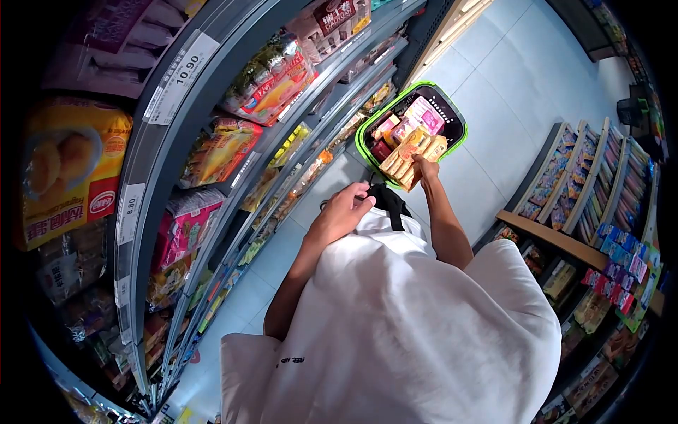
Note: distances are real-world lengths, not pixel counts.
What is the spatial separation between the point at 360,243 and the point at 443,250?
20.0 cm

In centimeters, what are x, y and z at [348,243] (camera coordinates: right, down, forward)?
(0.6, 4.7, 34.4)

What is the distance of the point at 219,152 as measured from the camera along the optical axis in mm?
351

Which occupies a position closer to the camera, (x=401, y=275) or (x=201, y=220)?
(x=401, y=275)

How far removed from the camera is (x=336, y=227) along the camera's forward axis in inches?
13.64

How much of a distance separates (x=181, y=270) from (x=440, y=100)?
4.126 ft

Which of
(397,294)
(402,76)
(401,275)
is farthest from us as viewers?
(402,76)

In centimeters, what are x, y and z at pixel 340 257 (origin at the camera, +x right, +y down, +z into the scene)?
(-0.5, 6.9, 34.8)

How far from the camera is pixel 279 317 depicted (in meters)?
0.355

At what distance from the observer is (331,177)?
1.446m

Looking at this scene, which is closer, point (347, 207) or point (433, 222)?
point (347, 207)

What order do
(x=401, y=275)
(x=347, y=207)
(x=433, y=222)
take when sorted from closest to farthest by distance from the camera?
(x=401, y=275)
(x=347, y=207)
(x=433, y=222)

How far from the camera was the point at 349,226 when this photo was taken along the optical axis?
14.06 inches

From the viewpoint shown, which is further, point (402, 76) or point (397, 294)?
point (402, 76)

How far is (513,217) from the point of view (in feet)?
4.107

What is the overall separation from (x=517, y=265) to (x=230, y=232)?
2.921ft

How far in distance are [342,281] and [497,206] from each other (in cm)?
164.6

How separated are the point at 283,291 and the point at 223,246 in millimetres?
594

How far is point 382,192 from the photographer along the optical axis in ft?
2.051

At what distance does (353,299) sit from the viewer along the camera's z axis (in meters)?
0.280

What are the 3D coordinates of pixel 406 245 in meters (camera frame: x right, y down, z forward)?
(0.108, 0.053, 0.364)

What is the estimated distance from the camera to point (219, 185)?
1.545 feet

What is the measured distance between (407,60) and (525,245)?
4.123ft
